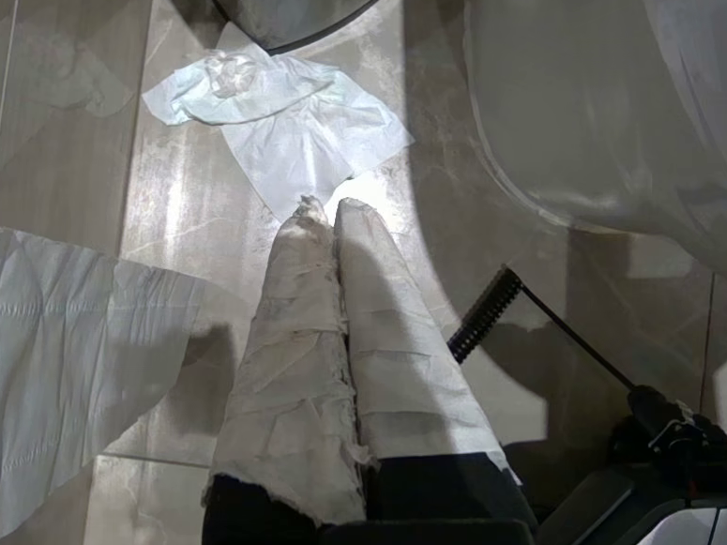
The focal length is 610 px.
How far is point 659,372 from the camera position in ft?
2.28

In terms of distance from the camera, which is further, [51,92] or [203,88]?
[203,88]

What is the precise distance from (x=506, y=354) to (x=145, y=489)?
41.1 cm

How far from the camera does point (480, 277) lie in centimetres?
67.2

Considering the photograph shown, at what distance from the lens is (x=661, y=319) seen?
0.70 meters

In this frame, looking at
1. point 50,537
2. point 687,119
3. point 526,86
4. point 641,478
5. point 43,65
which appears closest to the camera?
point 687,119

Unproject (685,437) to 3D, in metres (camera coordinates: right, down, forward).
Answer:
(0.243, 0.126, 0.507)

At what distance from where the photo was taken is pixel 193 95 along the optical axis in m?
0.62

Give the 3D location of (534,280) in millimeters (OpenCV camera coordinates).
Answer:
(178, 7, 681)

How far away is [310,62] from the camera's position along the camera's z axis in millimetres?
636

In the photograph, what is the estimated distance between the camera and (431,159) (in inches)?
26.42

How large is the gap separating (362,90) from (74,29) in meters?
0.32

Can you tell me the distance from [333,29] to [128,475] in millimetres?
528

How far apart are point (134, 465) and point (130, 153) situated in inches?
13.23

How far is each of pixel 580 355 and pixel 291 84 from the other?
1.369 ft

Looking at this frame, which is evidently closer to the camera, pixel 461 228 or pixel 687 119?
pixel 687 119

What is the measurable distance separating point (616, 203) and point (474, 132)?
0.17m

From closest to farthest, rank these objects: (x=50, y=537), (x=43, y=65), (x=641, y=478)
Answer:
1. (x=43, y=65)
2. (x=641, y=478)
3. (x=50, y=537)

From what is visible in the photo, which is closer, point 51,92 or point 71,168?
point 51,92

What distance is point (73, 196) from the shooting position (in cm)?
46.3

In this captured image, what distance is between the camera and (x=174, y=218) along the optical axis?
0.62 metres

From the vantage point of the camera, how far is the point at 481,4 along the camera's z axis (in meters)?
0.64

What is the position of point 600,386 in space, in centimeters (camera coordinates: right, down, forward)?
(24.5, 11.9, 68.3)
